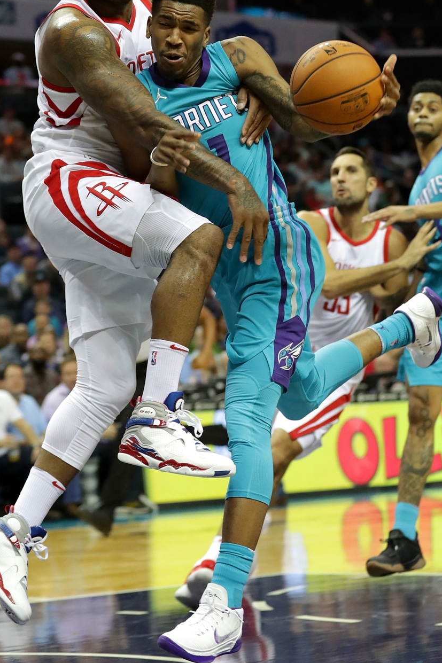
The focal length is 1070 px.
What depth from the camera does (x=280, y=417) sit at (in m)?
6.15

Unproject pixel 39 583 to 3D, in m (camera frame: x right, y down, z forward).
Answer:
(-1.07, 1.48, 6.33)

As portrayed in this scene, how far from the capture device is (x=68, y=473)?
13.2 ft

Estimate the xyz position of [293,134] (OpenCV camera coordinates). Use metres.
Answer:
(0.27, -0.74, 4.02)

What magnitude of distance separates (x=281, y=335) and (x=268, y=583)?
7.99 ft

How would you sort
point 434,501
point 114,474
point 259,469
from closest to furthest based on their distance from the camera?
point 259,469 < point 114,474 < point 434,501

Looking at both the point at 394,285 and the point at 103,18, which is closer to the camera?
the point at 103,18

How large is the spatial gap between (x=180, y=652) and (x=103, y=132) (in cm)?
189

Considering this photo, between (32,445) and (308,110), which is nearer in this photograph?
(308,110)

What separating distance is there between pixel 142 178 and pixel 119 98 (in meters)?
0.55

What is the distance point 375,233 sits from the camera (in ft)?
21.9

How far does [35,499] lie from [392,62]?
6.96 ft

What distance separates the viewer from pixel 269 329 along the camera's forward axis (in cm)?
388

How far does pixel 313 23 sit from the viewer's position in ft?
73.8

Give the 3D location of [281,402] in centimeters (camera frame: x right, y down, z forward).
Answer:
(24, 28, 420)

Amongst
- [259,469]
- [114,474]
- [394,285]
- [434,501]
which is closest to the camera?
[259,469]

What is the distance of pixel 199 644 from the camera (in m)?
3.36

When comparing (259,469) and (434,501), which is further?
(434,501)

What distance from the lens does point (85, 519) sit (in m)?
8.02

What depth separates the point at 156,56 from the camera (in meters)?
3.91

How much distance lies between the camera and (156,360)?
12.1ft

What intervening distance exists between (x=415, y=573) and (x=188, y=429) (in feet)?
8.58

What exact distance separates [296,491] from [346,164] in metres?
5.06
